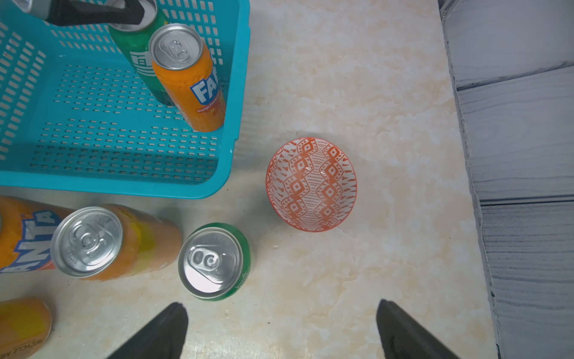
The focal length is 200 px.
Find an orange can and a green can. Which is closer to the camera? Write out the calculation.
Orange can: at (182, 62), depth: about 20.4 cm
Green can: at (216, 253), depth: about 17.2 cm
Depths: 17.2 < 20.4
Closer to the camera: green can
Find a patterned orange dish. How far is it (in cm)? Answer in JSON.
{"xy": [311, 178], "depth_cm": 29.6}
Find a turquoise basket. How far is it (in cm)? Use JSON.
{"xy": [90, 135], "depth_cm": 29.7}
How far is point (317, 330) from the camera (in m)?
0.264
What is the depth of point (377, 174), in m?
0.319
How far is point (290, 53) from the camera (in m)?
0.360
